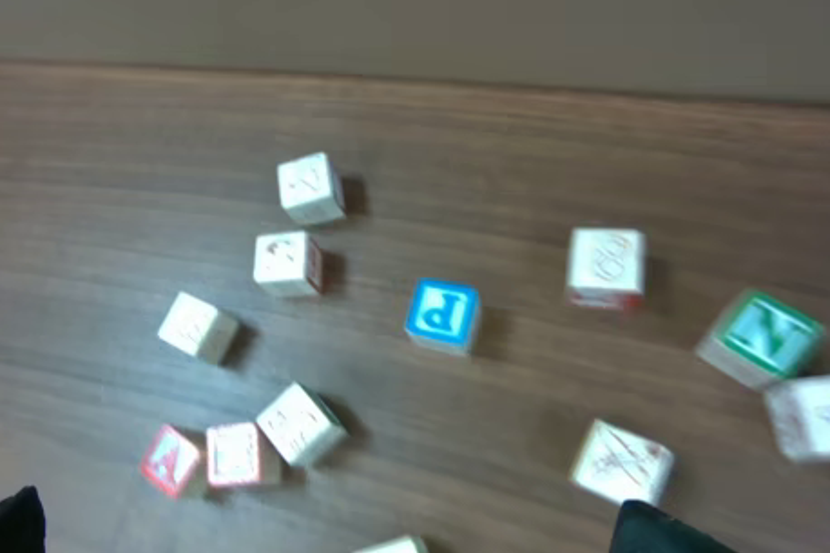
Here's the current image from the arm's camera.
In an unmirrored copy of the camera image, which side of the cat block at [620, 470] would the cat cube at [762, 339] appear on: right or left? right
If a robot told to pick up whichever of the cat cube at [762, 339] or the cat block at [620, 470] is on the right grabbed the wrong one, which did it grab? the cat block
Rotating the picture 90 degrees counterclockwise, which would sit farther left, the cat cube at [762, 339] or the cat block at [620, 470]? the cat cube
